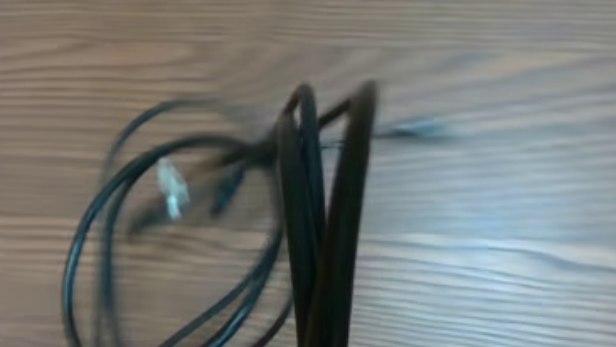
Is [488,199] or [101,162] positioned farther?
[101,162]

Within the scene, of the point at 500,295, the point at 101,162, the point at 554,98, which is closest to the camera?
the point at 500,295

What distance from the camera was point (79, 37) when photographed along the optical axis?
1.260 feet

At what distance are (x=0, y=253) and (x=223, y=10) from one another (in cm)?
21.4

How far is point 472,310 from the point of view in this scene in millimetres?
311

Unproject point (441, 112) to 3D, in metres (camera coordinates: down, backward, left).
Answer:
(-0.038, -0.340, -0.084)

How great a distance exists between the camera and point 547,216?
318 millimetres

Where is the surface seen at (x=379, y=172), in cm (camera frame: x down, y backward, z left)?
(0.0, -33.6, -4.4)

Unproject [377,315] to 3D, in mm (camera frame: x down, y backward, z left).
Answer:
(83, -317, -41)

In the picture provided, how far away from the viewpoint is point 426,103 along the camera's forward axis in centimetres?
34.3

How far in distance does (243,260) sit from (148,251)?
0.198 feet

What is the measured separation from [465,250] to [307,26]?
17.7 cm

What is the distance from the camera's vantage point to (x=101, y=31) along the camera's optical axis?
0.383m

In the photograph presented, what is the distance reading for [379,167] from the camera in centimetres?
33.7

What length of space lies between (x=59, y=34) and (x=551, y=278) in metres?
0.359

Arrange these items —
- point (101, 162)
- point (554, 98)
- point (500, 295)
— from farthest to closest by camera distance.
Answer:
point (101, 162)
point (554, 98)
point (500, 295)

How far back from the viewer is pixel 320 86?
0.354 meters

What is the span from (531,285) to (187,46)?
0.870 ft

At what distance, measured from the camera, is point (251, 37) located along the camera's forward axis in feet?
1.208

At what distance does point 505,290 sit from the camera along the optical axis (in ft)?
1.022

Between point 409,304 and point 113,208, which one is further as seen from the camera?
point 113,208

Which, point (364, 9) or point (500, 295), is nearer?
point (500, 295)

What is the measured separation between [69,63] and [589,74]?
1.120ft
